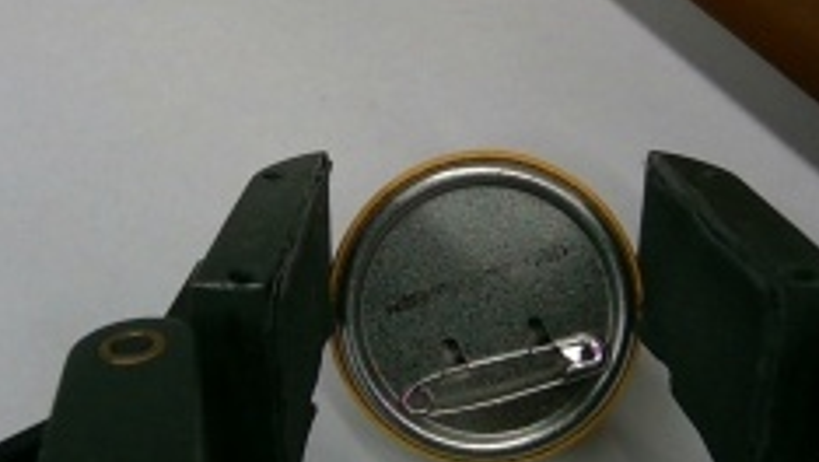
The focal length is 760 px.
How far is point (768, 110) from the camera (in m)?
0.14
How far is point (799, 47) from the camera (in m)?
0.13
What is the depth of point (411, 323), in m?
0.09
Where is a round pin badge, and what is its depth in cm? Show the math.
Location: (488, 309)
Edge pixels: (337, 309), (635, 309)
Apparent span = 635 − 337 = 298 px
Actual span ≈ 3.6 cm
Depth = focal length × actual span ÷ apparent span = 760 × 3.6 ÷ 298 = 9.2 cm
